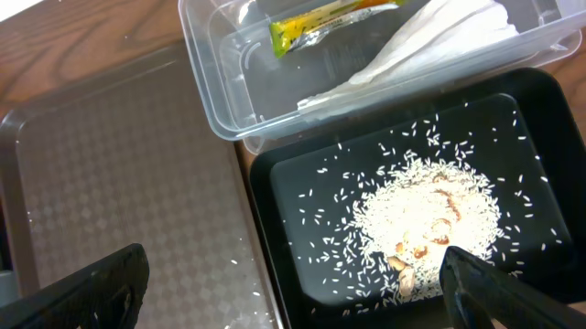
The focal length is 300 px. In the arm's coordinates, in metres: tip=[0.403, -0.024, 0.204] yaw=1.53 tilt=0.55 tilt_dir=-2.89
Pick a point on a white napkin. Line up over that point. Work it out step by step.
White napkin: pixel (454, 26)
Spot straight below the gripper: (327, 217)
Gap right in the image ≈ 0.121 m
Gap up in the image ≈ 0.179 m
Image right, in the arm's axes = (cos(yaw), sin(yaw)) = (cos(1.53), sin(1.53)) = (0.041, 0.999)
Image up, in the arm's axes = (-sin(yaw), cos(yaw)) = (-0.999, 0.041)
Move = gap right × image right + gap up × image up = 0.121 × (0.041, 0.999) + 0.179 × (-0.999, 0.041) = (-0.174, 0.128) m
Target = tip + move = (0.403, -0.024) + (-0.174, 0.128) = (0.229, 0.104) m
Length of the move = √((-0.174)² + 0.128²) = 0.216 m
Lined up already (within 0.02 m)? 0.216 ≥ 0.02, so no
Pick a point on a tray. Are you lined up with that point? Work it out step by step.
Tray: pixel (519, 96)
Spot straight below the gripper: (327, 217)
Gap right in the image ≈ 0.178 m
Gap up in the image ≈ 0.113 m
Image right, in the arm's axes = (cos(yaw), sin(yaw)) = (cos(1.53), sin(1.53)) = (0.041, 0.999)
Image up, in the arm's axes = (-sin(yaw), cos(yaw)) = (-0.999, 0.041)
Move = gap right × image right + gap up × image up = 0.178 × (0.041, 0.999) + 0.113 × (-0.999, 0.041) = (-0.106, 0.182) m
Target = tip + move = (0.403, -0.024) + (-0.106, 0.182) = (0.297, 0.158) m
Length of the move = √((-0.106)² + 0.182²) = 0.211 m
Lined up (within 0.02 m)? 0.211 ≥ 0.02, so no
